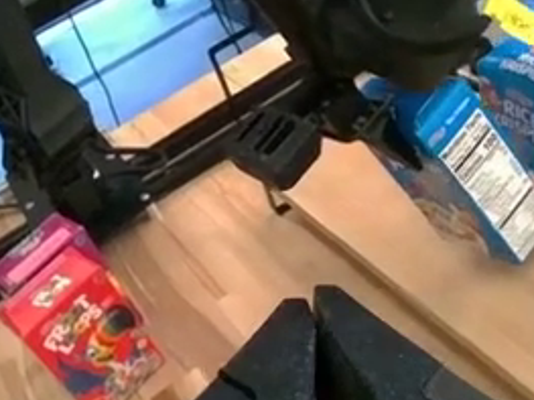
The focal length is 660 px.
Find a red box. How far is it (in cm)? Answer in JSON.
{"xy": [70, 313], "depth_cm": 47.3}
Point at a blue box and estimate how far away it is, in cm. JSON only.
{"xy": [472, 189], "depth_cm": 37.9}
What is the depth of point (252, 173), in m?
0.349
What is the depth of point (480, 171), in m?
0.378
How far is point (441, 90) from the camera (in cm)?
35.6
